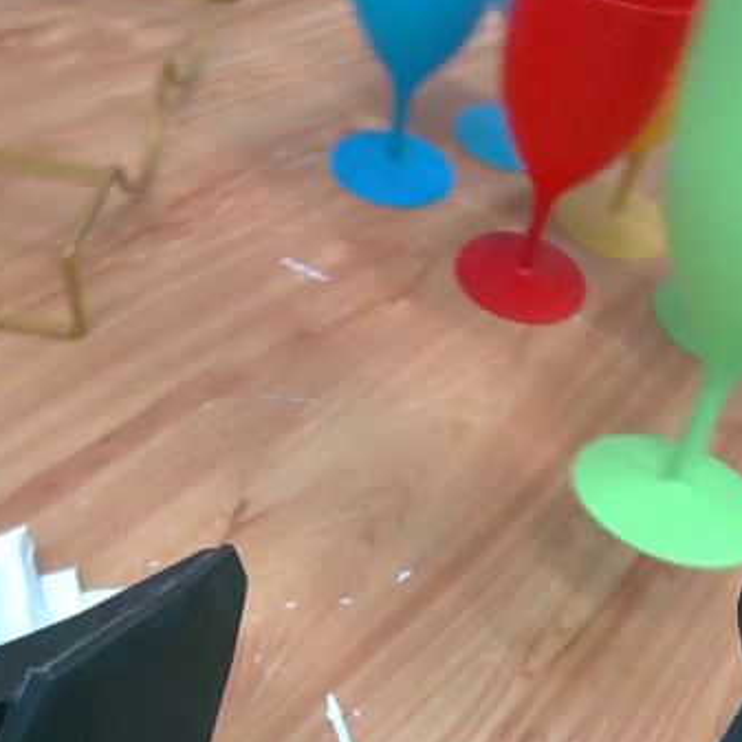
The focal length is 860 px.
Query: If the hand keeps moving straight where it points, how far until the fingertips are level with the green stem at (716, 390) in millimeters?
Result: 121
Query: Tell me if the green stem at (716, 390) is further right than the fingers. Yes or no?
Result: yes
